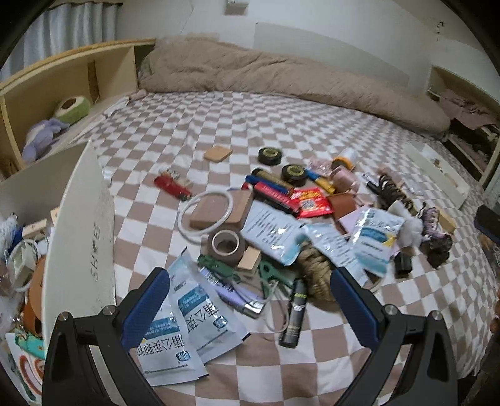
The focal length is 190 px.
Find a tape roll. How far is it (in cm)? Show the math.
Position in the image: (226, 243)
Opposite edges: (208, 235), (244, 251)
Apparent span = √((244 − 208)² + (251 − 235)²) = 39 px
Actual span ≈ 4.3 cm
Depth = focal length × actual span / apparent span = 190 × 4.3 / 39 = 20.9 cm
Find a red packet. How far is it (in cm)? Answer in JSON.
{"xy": [315, 205], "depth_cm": 29.0}
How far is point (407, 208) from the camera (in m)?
0.246
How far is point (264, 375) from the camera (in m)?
0.130
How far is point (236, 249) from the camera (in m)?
0.206
